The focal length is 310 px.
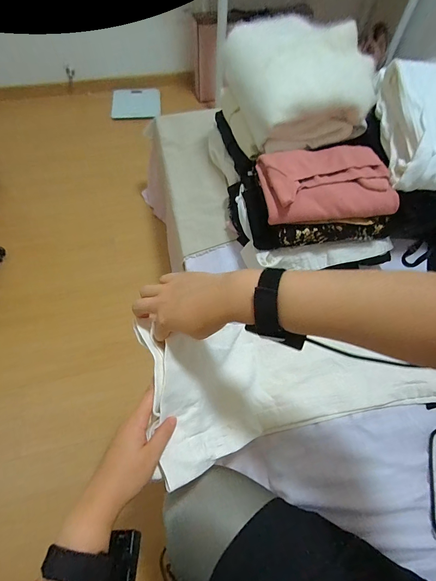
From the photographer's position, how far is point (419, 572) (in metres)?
0.45

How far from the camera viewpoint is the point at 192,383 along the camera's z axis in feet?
1.38

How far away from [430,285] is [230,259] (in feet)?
1.60

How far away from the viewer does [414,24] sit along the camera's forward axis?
1576 mm

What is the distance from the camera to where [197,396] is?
1.409 ft

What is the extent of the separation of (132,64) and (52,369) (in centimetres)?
171.7

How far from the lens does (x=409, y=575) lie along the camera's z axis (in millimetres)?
433

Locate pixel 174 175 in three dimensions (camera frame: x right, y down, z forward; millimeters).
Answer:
(-123, -324, 864)

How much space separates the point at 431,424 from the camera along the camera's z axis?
522 millimetres

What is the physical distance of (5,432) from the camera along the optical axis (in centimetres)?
96.4

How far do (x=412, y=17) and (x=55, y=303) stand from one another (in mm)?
2174

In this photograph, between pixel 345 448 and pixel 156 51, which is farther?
pixel 156 51

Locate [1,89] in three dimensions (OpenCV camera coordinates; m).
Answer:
(-1.066, -0.991, 1.513)

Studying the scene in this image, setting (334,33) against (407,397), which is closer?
(407,397)

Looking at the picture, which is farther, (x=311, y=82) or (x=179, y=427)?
(x=311, y=82)

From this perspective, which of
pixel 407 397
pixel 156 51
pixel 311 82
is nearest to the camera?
pixel 407 397

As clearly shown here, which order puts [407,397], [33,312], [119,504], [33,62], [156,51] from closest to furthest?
[119,504], [407,397], [33,312], [33,62], [156,51]

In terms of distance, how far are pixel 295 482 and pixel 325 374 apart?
0.606 feet

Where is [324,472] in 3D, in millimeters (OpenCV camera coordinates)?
(175, 299, 507)

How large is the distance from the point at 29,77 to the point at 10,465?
1780 millimetres

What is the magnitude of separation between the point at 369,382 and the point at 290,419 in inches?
6.04

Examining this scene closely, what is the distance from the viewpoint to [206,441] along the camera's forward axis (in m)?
0.43

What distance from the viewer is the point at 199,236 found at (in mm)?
766
